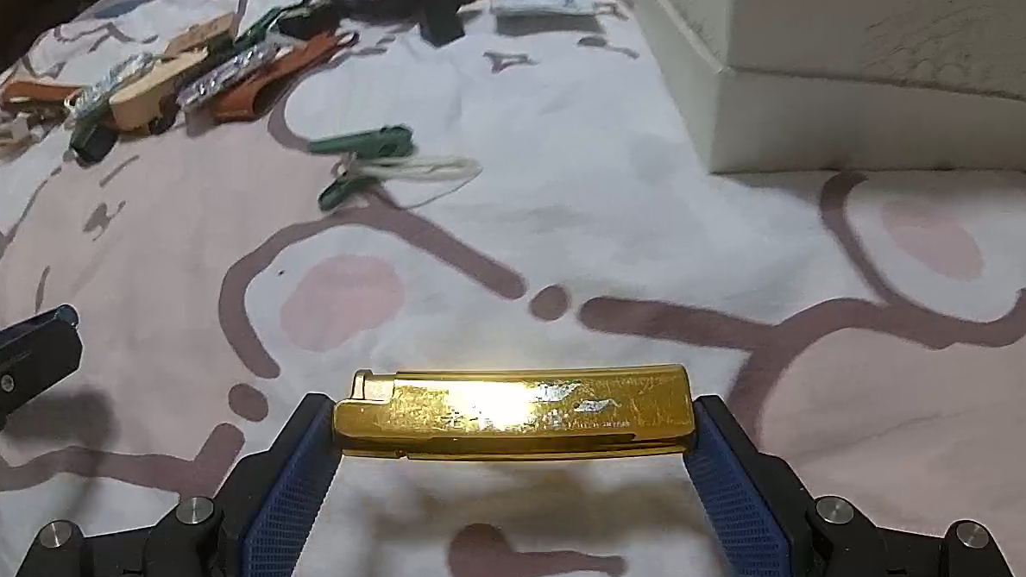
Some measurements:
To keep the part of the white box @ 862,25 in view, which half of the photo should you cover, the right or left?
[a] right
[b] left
b
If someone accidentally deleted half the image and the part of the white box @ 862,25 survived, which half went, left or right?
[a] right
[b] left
b
